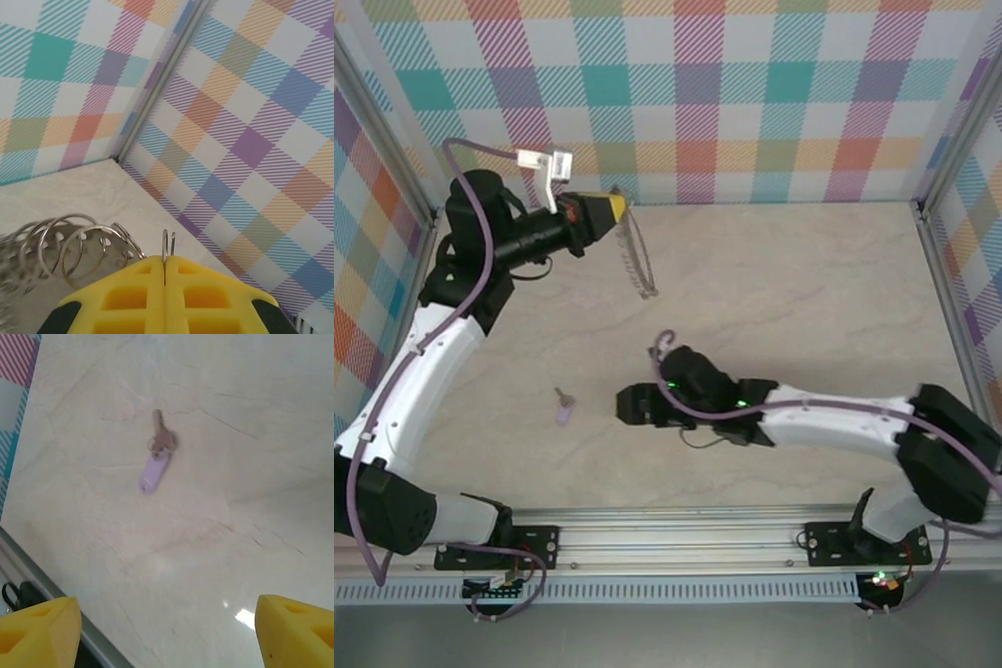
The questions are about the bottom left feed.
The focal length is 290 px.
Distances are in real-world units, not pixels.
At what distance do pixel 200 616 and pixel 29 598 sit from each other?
10.09 inches

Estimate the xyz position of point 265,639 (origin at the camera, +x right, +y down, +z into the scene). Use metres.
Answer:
(0.029, 0.041, 0.085)

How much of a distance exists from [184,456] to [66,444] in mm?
201

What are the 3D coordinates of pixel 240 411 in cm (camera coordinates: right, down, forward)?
(5.4, -6.7, 21.6)

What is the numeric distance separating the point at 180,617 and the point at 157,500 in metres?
0.10

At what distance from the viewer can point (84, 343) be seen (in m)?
0.38

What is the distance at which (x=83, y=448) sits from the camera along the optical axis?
35.0cm

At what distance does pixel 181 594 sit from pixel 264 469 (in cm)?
11.6

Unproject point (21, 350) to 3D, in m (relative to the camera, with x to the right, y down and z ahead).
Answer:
(-0.259, -0.269, 0.508)

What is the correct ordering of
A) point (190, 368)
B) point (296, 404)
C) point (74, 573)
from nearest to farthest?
point (296, 404) → point (190, 368) → point (74, 573)

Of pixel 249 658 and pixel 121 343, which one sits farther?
pixel 121 343

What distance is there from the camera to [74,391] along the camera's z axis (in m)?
0.38

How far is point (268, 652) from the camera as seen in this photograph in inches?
3.26

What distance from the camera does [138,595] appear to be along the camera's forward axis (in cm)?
26.4

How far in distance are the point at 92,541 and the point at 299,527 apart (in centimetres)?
21.7

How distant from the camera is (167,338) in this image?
275 millimetres

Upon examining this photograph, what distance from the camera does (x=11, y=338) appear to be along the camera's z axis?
0.49m

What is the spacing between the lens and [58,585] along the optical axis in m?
0.35

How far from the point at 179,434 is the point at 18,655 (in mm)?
218

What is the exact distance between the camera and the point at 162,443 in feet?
0.85

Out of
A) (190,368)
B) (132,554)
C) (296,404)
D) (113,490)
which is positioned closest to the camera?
(296,404)

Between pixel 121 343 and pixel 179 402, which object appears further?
pixel 121 343

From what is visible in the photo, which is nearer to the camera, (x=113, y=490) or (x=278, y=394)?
(x=278, y=394)
